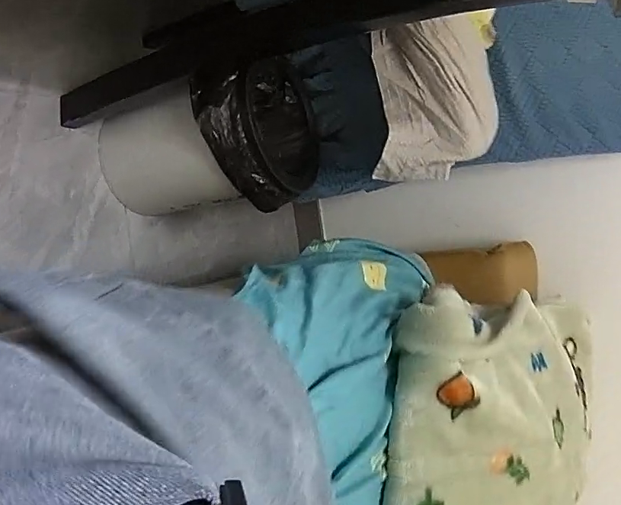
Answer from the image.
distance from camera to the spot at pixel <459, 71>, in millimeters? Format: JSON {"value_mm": 730}
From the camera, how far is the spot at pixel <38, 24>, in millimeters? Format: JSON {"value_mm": 706}
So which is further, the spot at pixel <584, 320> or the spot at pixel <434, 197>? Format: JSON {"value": "spot at pixel <434, 197>"}
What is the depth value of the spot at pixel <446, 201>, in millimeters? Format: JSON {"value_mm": 1188}
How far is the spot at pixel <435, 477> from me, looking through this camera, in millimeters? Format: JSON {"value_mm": 619}
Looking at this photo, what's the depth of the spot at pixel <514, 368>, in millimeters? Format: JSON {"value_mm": 730}
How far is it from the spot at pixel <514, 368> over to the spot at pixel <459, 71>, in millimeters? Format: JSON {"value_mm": 404}
